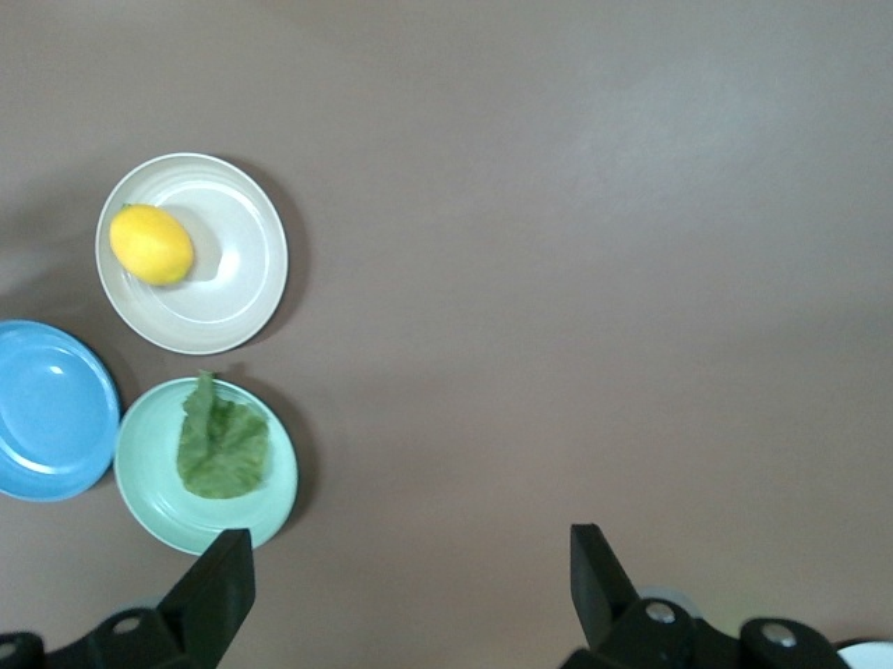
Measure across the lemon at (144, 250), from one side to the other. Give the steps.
Actual size ≈ 6.6 cm
Opposite edges: (126, 269), (176, 219)
Size in pixels = sqrt((176 - 126)^2 + (269 - 219)^2) = 71 px
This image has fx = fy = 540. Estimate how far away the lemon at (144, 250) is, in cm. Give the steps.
Distance = focal length * actual size / size in pixels = 540 * 6.6 / 71 = 50.2 cm
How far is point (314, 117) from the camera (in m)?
0.526
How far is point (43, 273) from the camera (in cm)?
56.9
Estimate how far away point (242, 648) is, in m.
0.611
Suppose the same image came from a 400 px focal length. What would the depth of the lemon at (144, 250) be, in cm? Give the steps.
Distance = focal length * actual size / size in pixels = 400 * 6.6 / 71 = 37.2 cm
